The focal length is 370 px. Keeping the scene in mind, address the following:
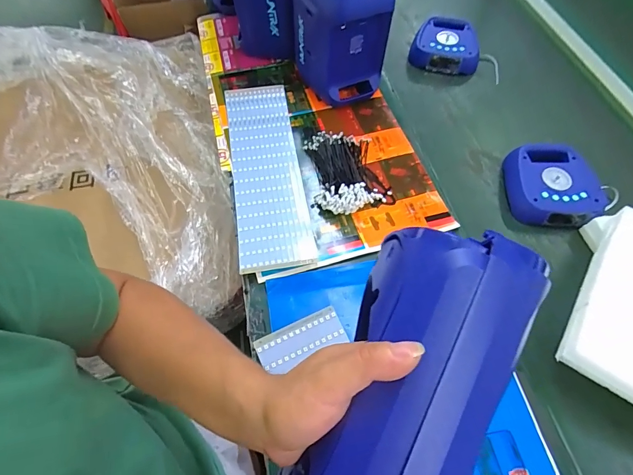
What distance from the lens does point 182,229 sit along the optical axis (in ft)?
3.412

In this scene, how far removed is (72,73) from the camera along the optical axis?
1.197m

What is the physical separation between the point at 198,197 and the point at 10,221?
80.8 cm

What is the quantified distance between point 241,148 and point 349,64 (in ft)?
0.891

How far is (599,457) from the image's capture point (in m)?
0.541

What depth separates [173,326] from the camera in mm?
300

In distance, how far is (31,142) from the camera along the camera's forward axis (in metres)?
1.137

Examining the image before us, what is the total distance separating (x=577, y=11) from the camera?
1.423 m

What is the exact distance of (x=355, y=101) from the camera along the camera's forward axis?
2.626 feet

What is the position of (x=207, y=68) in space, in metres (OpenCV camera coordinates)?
(-0.252, -0.389, 0.850)

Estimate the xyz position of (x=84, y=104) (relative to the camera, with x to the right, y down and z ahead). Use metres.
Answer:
(-0.760, -0.435, 1.210)

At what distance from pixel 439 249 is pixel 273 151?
0.572 metres

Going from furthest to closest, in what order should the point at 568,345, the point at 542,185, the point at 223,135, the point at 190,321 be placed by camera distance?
the point at 223,135 → the point at 542,185 → the point at 568,345 → the point at 190,321

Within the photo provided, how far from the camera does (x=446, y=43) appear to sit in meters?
0.847

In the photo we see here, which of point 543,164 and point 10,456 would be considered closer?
point 10,456

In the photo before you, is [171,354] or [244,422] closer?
[244,422]

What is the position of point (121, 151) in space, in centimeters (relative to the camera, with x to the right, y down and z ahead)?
(-62.0, -27.4, 117.6)

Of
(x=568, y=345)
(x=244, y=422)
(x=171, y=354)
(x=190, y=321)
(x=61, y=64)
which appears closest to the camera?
(x=244, y=422)

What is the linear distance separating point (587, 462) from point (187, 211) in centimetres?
99.3

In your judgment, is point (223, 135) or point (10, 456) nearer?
point (10, 456)

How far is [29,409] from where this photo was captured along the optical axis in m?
0.196

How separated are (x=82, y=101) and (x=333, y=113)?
36.56 inches

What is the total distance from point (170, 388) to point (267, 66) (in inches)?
30.60
